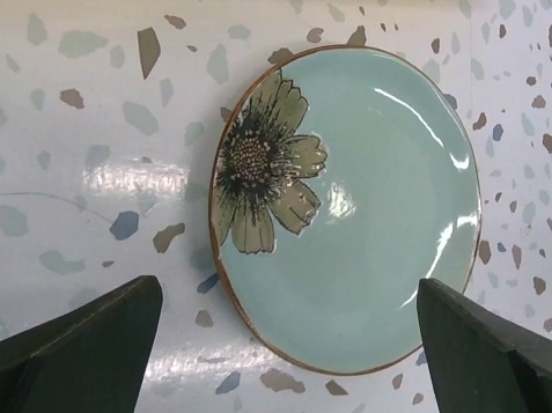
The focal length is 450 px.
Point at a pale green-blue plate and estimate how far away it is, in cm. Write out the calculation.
Location: (345, 192)
Opposite edges: (333, 373), (356, 47)
Size in pixels = √((356 − 333)² + (373 − 47)²) = 327 px
Actual size ≈ 19.2 cm
Distance from the camera = focal length × actual size / size in pixels = 450 × 19.2 / 327 = 26.4 cm
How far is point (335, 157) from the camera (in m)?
0.28
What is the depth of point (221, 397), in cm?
24.7
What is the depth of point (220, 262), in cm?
22.5
